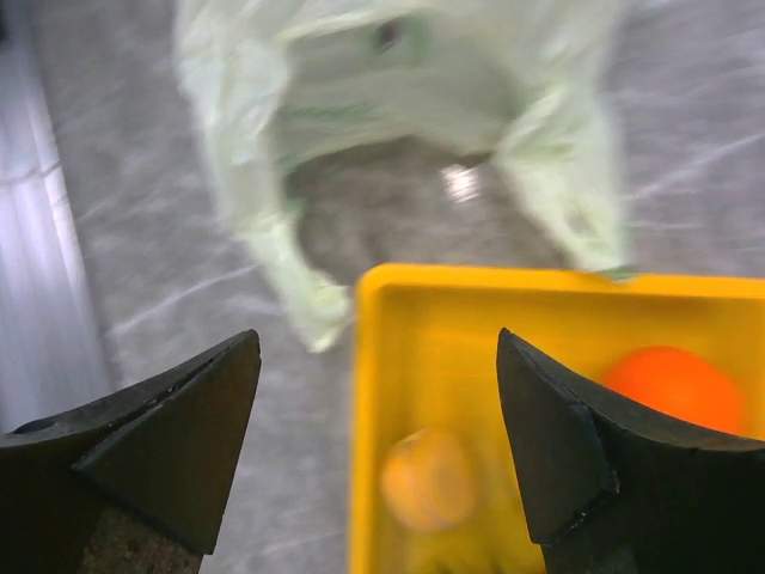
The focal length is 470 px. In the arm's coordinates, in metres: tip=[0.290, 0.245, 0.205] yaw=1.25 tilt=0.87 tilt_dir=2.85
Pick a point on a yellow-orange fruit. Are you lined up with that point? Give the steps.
Yellow-orange fruit: pixel (428, 472)
Where the gripper would land if lowered straight down: (398, 309)
Gap right in the picture ≈ 0.020 m
Gap up in the picture ≈ -0.096 m
Picture right, in the arm's axes = (cos(yaw), sin(yaw)) = (cos(1.25), sin(1.25)) = (0.315, 0.949)
Picture up, in the arm's axes = (-sin(yaw), cos(yaw)) = (-0.949, 0.315)
Move = gap right × picture right + gap up × picture up = 0.020 × (0.315, 0.949) + (-0.096) × (-0.949, 0.315) = (0.097, -0.011) m
New position = tip + move = (0.290, 0.245) + (0.097, -0.011) = (0.387, 0.234) m
Length of the move = √(0.097² + (-0.011)²) = 0.098 m
Lined up (within 0.02 m)? 0.098 ≥ 0.02, so no
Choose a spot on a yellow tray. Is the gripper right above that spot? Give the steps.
Yellow tray: pixel (432, 322)
Where the gripper would land if lowered straight down: (398, 309)
Gap right in the picture ≈ 0.024 m
Gap up in the picture ≈ -0.009 m
Picture right, in the arm's axes = (cos(yaw), sin(yaw)) = (cos(1.25), sin(1.25)) = (0.315, 0.949)
Picture up, in the arm's axes = (-sin(yaw), cos(yaw)) = (-0.949, 0.315)
Move = gap right × picture right + gap up × picture up = 0.024 × (0.315, 0.949) + (-0.009) × (-0.949, 0.315) = (0.016, 0.020) m
New position = tip + move = (0.290, 0.245) + (0.016, 0.020) = (0.306, 0.265) m
Length of the move = √(0.016² + 0.020²) = 0.026 m
Lined up (within 0.02 m)? 0.026 ≥ 0.02, so no
